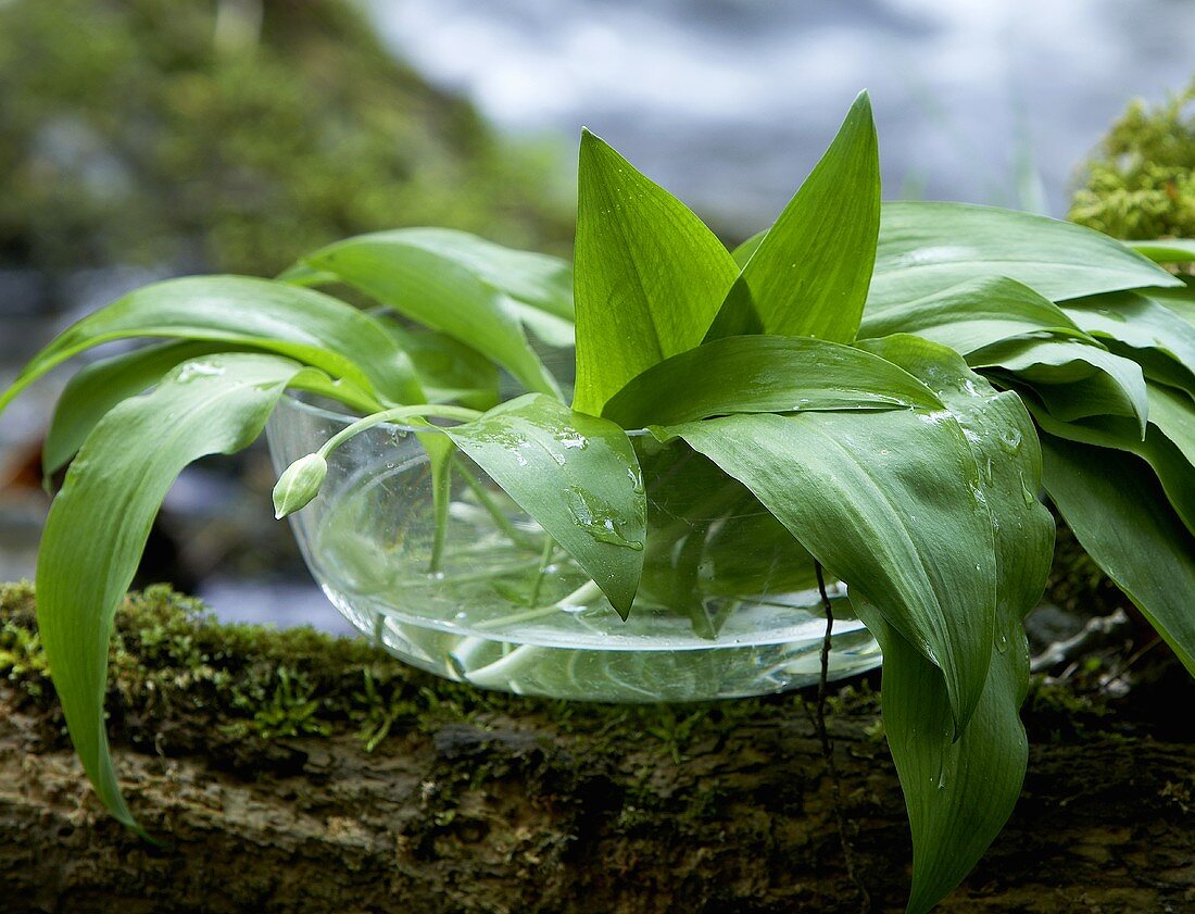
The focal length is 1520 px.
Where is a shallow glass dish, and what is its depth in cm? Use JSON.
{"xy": [544, 593], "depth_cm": 49.8}
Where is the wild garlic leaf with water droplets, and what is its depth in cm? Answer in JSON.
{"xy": [127, 518], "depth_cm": 47.5}
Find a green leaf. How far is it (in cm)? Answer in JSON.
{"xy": [918, 689], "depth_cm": 42.8}
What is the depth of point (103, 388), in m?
0.577
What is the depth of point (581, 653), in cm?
50.5
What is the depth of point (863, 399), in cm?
44.1
